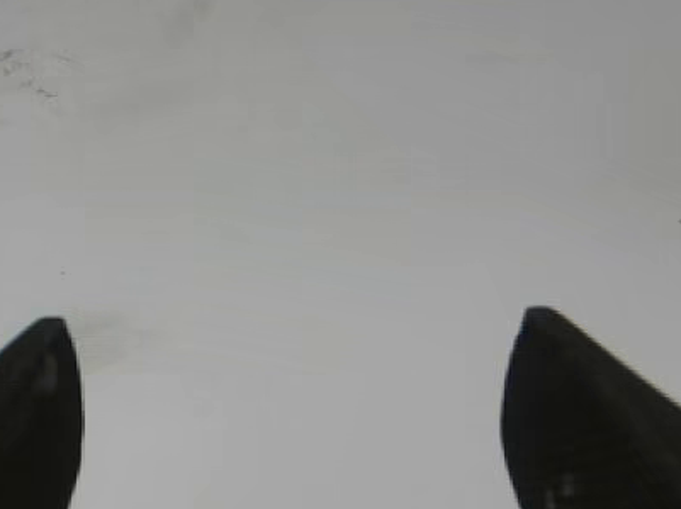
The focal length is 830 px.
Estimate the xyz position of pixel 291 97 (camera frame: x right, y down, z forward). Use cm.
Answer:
(-2.7, -8.6, 45.2)

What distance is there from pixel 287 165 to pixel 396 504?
0.18 m

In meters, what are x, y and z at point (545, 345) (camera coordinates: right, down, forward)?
(0.027, 0.012, 0.110)

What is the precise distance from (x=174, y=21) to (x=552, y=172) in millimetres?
234

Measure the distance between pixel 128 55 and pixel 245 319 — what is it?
0.19 metres

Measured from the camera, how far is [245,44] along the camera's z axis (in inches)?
18.69

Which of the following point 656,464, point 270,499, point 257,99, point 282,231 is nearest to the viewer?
point 656,464

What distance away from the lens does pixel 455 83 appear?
463 millimetres

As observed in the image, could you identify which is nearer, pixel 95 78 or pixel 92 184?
pixel 92 184

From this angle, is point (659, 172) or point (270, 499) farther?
point (659, 172)

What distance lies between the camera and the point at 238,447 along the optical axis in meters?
0.34

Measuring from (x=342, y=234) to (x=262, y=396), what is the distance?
0.09 m

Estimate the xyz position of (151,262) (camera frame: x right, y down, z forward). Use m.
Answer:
(-0.088, 0.004, 0.388)

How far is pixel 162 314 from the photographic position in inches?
14.67

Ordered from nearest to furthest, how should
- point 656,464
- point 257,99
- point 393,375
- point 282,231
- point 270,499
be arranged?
point 656,464 → point 270,499 → point 393,375 → point 282,231 → point 257,99

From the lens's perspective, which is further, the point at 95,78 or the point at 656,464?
the point at 95,78

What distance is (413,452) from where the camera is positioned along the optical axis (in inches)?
13.48

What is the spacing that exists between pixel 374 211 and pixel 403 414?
0.348 ft

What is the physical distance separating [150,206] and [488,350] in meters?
0.17

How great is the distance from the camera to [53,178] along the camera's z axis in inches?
16.29

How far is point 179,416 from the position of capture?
0.35 meters

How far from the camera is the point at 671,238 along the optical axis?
407 mm

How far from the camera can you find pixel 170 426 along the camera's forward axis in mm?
344
